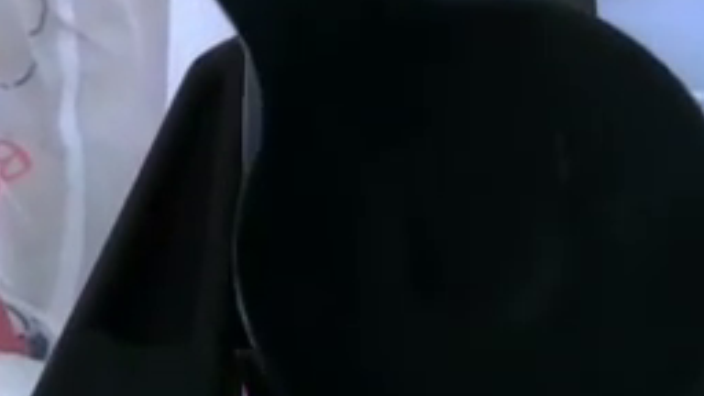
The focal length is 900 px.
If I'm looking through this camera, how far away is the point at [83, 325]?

Around 0.085 metres.

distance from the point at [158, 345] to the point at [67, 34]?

Around 0.288 metres.

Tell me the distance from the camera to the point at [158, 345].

Around 0.084 metres.

